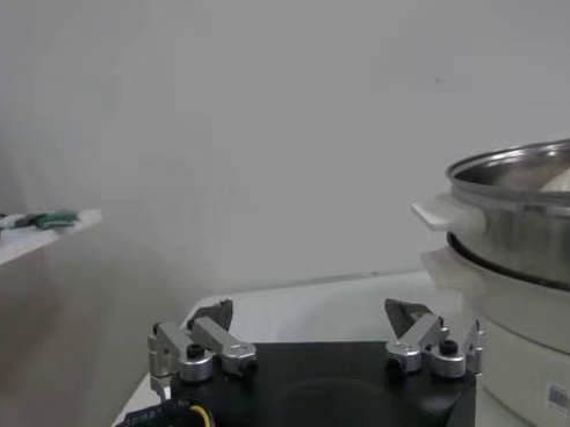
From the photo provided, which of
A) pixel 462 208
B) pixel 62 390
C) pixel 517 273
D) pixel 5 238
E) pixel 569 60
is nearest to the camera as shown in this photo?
pixel 517 273

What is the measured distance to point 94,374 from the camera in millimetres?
837

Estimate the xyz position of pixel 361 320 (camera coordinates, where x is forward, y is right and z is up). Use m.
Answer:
(0.563, 0.114, -0.159)

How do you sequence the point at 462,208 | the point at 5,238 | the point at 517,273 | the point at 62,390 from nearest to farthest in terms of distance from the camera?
the point at 517,273, the point at 462,208, the point at 5,238, the point at 62,390

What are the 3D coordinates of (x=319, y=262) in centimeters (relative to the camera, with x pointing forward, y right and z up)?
(71.8, 6.6, -9.3)

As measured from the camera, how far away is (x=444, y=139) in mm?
637

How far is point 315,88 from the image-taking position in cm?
64.3

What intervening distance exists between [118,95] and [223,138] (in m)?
0.203

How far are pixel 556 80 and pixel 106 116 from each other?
764mm

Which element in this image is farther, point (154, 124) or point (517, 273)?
point (154, 124)

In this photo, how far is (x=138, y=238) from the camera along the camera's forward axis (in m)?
0.748

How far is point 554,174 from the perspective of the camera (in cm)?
46.1

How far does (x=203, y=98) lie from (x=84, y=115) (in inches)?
9.05

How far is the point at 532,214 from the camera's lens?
27.1cm

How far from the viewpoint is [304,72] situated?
63.8 cm

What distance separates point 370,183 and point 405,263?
0.537ft

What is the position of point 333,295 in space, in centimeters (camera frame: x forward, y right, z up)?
(65.6, 8.4, -14.1)

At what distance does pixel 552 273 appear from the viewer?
0.891ft

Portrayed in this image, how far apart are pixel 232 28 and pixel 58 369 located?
2.634 feet

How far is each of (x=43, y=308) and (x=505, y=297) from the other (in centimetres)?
86.8

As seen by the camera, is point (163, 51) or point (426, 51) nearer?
point (426, 51)

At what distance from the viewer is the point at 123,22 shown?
0.654 m

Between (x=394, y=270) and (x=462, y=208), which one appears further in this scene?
(x=394, y=270)
